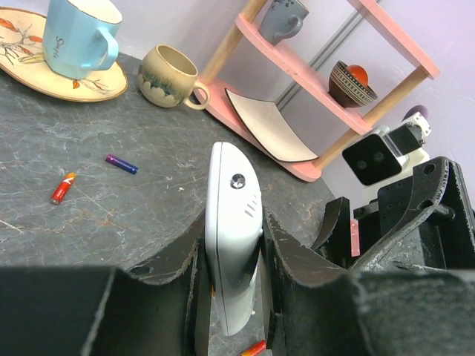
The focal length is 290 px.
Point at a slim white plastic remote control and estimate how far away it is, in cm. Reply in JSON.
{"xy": [234, 222], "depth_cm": 9.7}
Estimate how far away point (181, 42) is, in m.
0.674
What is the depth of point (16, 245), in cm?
26.3
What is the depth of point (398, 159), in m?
0.240
